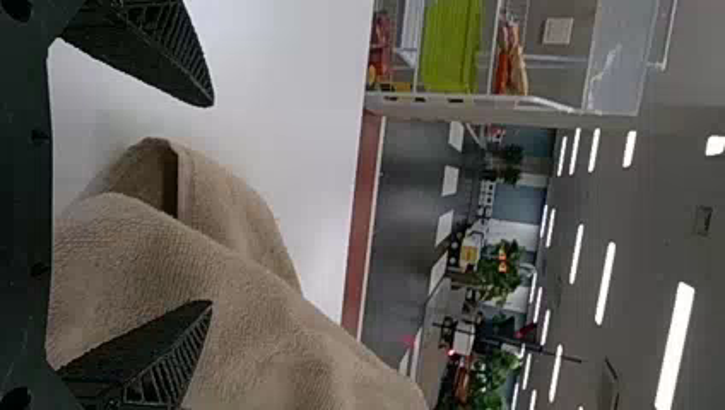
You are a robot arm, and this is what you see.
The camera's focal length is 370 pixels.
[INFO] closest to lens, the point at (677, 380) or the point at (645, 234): the point at (677, 380)
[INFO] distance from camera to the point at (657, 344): 3.81 m
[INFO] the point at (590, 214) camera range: 7.26 m
